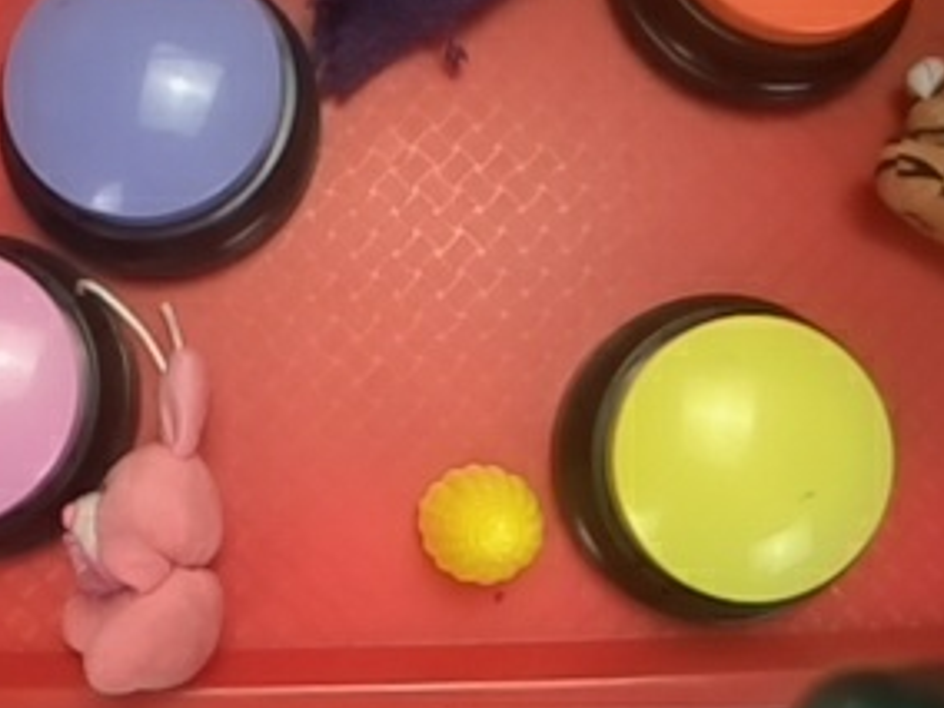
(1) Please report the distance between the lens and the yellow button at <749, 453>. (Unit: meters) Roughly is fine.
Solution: The depth is 0.26 meters.
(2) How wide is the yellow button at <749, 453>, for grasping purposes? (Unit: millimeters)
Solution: About 68 millimeters, judging by the image.
